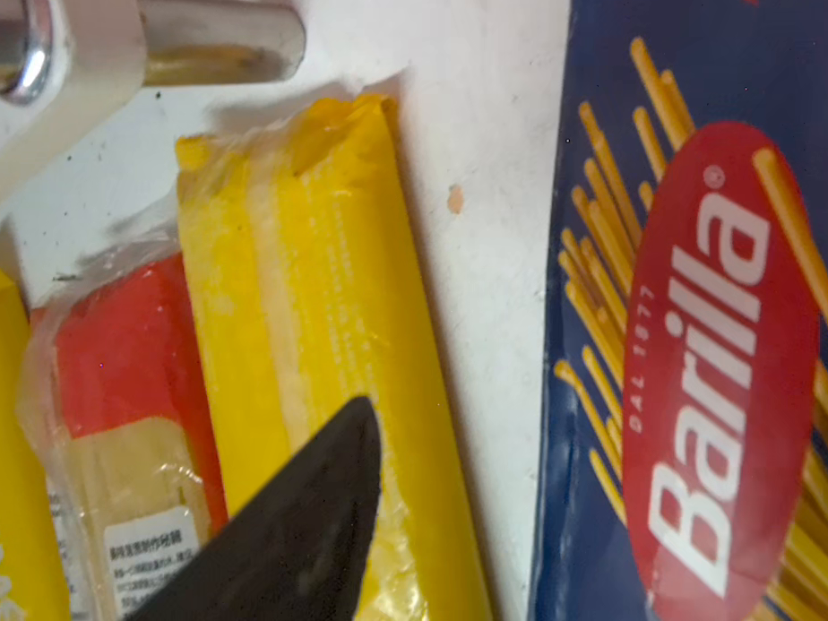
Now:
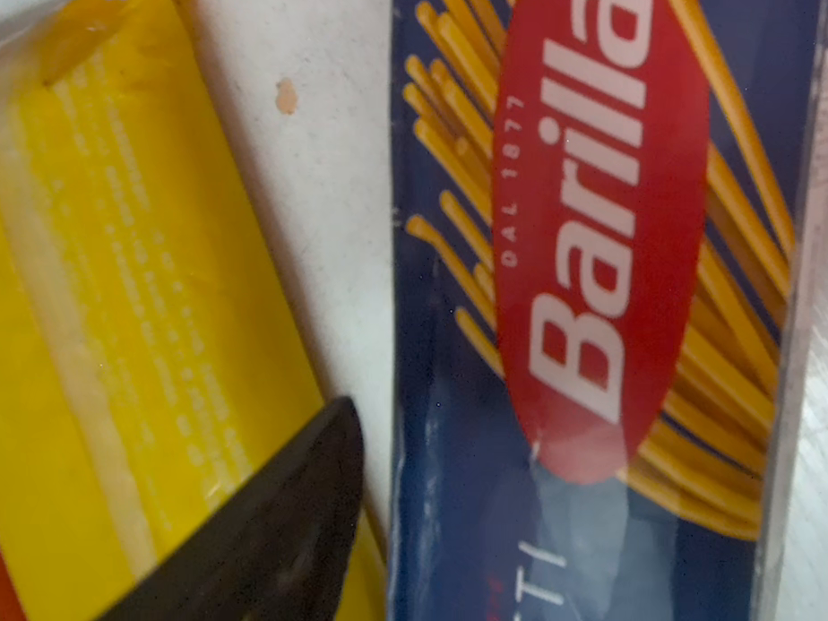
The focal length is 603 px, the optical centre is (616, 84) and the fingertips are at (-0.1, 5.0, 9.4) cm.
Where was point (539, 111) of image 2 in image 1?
[666, 305]
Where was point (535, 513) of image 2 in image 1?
out of view
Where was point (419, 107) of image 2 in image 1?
[570, 272]
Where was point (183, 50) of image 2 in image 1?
[387, 153]
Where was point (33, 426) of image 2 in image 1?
[259, 425]
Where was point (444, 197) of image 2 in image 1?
[586, 352]
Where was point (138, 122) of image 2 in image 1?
[351, 213]
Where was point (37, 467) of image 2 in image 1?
[257, 457]
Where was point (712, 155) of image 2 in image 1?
[819, 370]
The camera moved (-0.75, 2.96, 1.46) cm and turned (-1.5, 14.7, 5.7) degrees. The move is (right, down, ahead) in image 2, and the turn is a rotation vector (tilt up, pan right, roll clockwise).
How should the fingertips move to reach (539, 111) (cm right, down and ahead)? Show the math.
Same point in image 1: (666, 305)
Lens distortion: small
Corrected for the turn = (666, 305) rotated by (1.5, -14.7, -5.7) degrees = (532, 290)
Shift in y = 290 − 111 = 179 px
Pixels from centre = 290 − 84 = 206 px
Depth = (focal length × move down − pixels from centre × move ahead) ÷ shift = (603 × 2.96 − 206 × 1.46) ÷ 179 = (1784.88 − 300.76) ÷ 179 = 1484.12 ÷ 179 = 8.3 cm
Right of the camera = (x − centre x) × depth ÷ focal length = (539 − 616) × 8.3 ÷ 603 = -1.1 cm
Down from the camera = (y − centre y) × depth ÷ focal length = (111 − 84) × 8.3 ÷ 603 = 0.4 cm
Offset = (right, down, depth) − fingertips = (-1.1, 0.4, 8.3) − (-0.1, 5.0, 9.4) = (-1.0, -4.6, -1.1) cm
If I closed now, would that point be between the fingertips? no
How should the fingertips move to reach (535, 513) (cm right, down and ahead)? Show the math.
Same point in image 1: out of view, so can't triangulate
Estimated depth ≈ 9.5 cm
Right of the camera ≈ -1.3 cm
Down from the camera ≈ 6.3 cm
Offset = (right, down, depth) − fingertips = (-1.3, 6.3, 9.5) − (-0.1, 5.0, 9.4) = (-1.2, 1.3, 0.1) cm
If I closed now, would that point be between the fingertips? maybe
